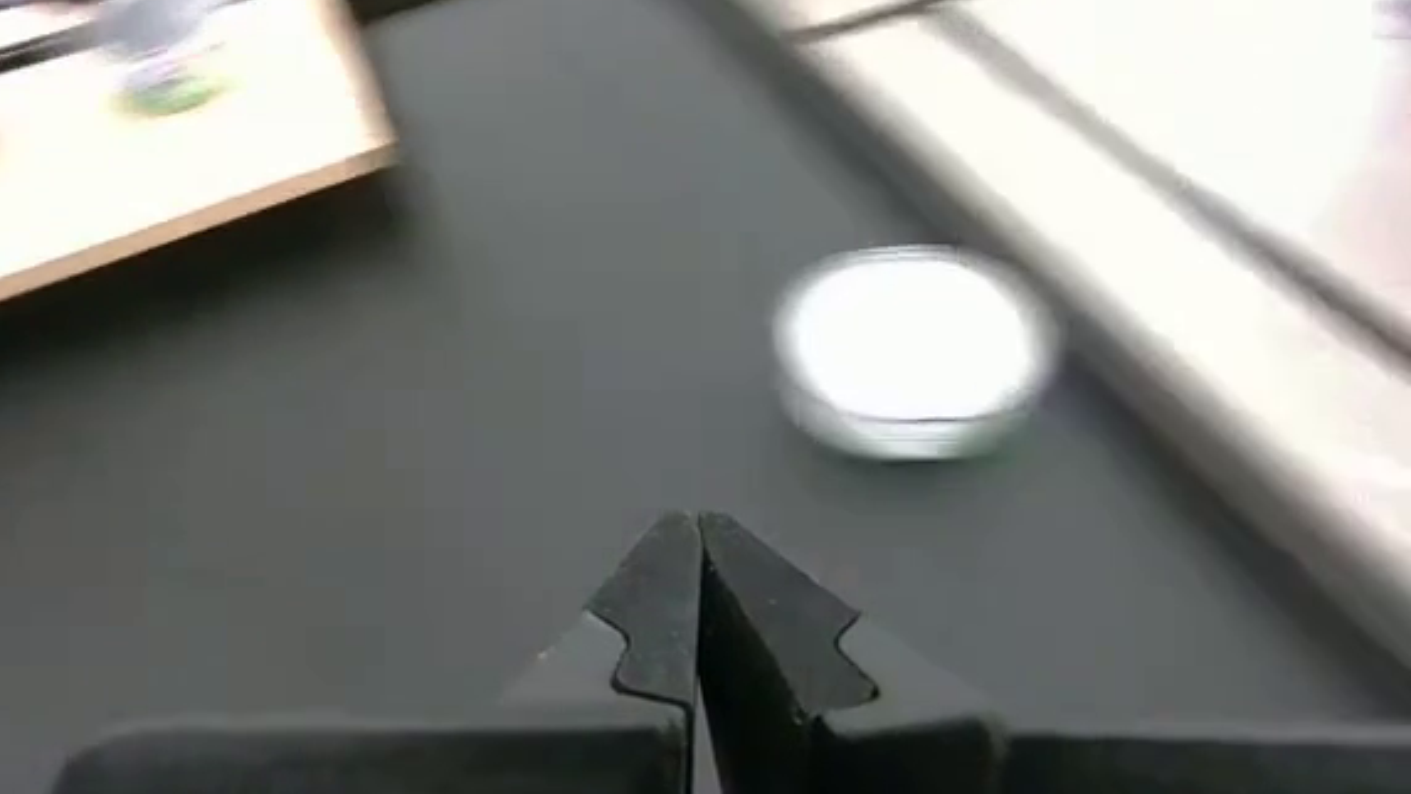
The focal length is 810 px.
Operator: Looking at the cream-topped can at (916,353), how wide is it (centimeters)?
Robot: 11.4
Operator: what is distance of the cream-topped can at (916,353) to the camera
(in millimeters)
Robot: 293
